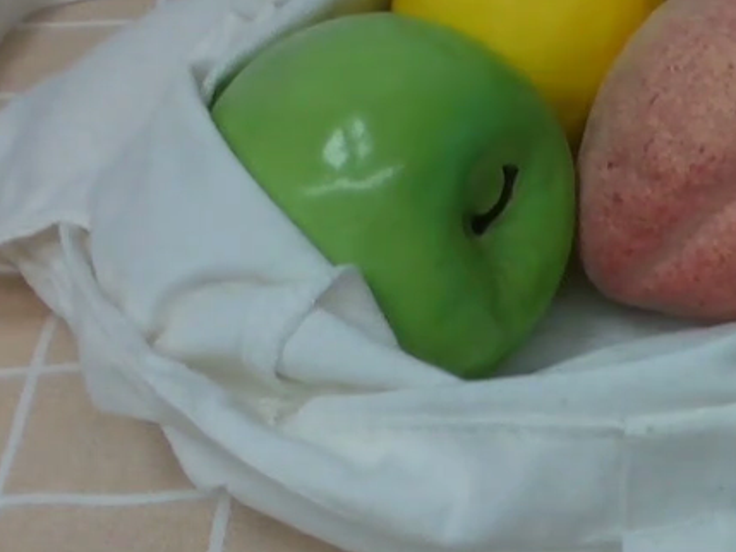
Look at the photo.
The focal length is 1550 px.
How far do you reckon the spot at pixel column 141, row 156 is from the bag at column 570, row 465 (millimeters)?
115

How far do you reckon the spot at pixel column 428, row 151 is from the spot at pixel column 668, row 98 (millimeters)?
51

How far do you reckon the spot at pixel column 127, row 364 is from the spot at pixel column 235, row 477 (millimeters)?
29

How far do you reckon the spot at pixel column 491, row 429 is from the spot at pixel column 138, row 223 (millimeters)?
88

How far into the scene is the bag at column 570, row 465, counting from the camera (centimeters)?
24.8

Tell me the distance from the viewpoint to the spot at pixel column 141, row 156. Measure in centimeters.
31.5

